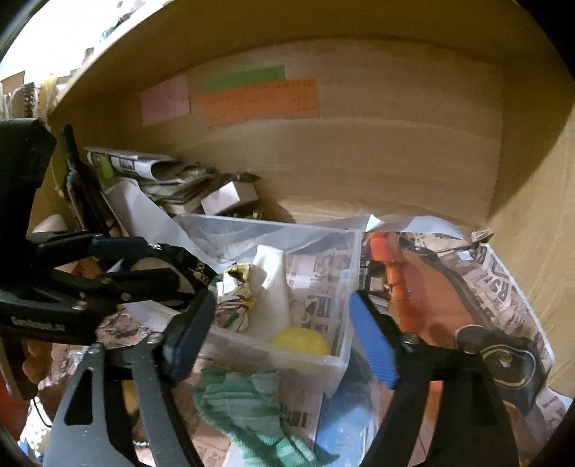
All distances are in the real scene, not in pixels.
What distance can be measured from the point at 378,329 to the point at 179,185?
337 millimetres

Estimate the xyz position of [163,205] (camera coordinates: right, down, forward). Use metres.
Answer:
(-0.199, -0.056, 0.334)

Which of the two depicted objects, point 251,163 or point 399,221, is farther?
point 251,163

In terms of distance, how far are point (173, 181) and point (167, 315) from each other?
0.243 m

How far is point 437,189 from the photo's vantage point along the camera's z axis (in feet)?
0.956

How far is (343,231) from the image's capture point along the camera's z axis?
0.811 feet

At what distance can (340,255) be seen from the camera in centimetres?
26.6

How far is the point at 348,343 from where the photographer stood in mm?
125

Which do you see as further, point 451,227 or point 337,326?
point 451,227

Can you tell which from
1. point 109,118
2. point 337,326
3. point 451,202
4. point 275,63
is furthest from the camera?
point 109,118

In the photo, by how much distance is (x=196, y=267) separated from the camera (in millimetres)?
216

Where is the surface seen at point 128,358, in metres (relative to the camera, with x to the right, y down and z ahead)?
(-0.057, 0.044, 0.059)

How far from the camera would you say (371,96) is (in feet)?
0.842

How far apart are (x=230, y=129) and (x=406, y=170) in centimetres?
30.5

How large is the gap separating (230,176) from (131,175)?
0.591 feet

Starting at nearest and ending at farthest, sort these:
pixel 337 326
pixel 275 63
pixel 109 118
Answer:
pixel 337 326, pixel 275 63, pixel 109 118

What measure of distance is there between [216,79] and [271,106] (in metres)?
0.117

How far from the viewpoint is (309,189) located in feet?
1.216

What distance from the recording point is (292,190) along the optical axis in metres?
0.381

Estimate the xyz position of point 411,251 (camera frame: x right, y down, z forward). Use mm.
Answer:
(223, 21, 337)

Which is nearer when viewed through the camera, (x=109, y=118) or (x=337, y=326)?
(x=337, y=326)

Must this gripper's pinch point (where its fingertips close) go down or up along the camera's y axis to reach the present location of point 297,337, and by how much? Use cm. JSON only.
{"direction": "down", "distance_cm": 4.4}

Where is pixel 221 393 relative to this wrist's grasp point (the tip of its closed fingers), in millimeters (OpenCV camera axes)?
(-48, 85, 10)

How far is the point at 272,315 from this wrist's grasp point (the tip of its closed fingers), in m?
0.070

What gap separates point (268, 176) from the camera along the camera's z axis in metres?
0.380

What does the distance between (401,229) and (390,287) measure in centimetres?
13.5

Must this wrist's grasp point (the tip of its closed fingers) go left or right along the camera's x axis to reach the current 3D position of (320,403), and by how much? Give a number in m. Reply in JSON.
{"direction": "right", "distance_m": 0.033}
